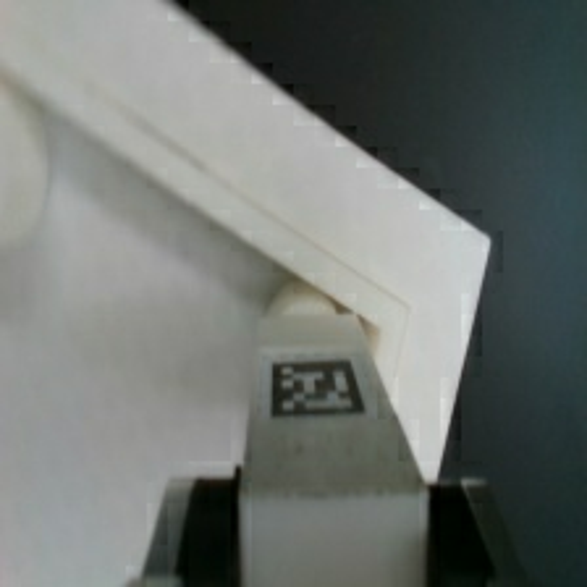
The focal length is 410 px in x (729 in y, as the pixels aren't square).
Question: Checking: how far is the spot at pixel (174, 444) from my camera right now, in millimetres? A rough figure will do. Answer in JSON.
Answer: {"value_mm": 160}

Question: Checking: how far is the spot at pixel (407, 90) from my camera right now, in millimetres? A rough figure will do. Answer in JSON.
Answer: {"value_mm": 153}

Question: Checking: how far is the spot at pixel (452, 182) from my camera right now, in millimetres? A rough figure will do. Answer in JSON.
Answer: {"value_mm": 157}

Question: Checking: how far is the spot at pixel (336, 292) from my camera right now, in millimetres? A rough figure will do. Answer in JSON.
Answer: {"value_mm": 130}

Question: Checking: how far is the spot at pixel (365, 229) from my camera right now, in millimetres? A rough figure will do. Answer in JSON.
Answer: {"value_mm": 128}

Question: Checking: how far is the spot at pixel (331, 148) from my camera right now, in millimetres? A rough figure will do. Answer in JSON.
Answer: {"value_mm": 125}

Question: what depth is the spot at pixel (465, 389) at
Answer in millimetres. A rough figure will do. Answer in JSON.
Answer: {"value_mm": 165}

Question: how far apart the spot at pixel (365, 229) and the spot at pixel (174, 444)
Answer in millimetres. A rough figure will do. Answer in JSON.
Answer: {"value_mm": 87}

